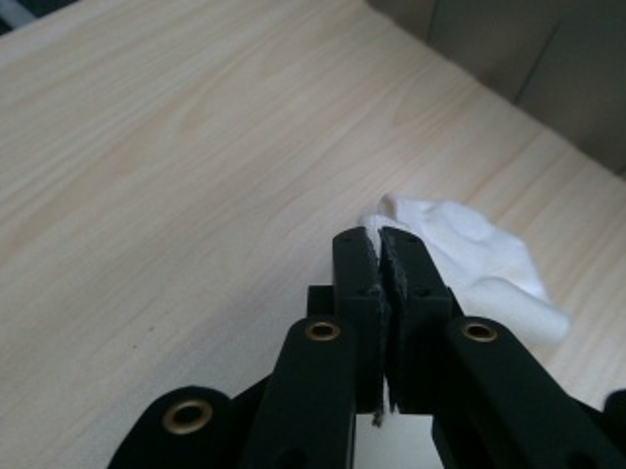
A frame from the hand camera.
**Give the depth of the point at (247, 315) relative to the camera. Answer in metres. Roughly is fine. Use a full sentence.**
The range from the camera to the point at (247, 315) is 0.16 meters.

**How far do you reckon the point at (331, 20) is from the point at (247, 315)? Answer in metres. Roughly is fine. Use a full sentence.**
The straight-line distance between the point at (331, 20) and the point at (247, 315) is 0.17 meters.

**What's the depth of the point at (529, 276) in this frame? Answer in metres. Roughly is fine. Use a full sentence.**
The point at (529, 276) has a depth from the camera of 0.16 meters.

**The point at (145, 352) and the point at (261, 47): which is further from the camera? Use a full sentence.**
Of the two, the point at (145, 352) and the point at (261, 47), the farther is the point at (261, 47).

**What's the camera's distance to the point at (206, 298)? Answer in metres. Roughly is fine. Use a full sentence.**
The point at (206, 298) lies at roughly 0.16 meters from the camera.

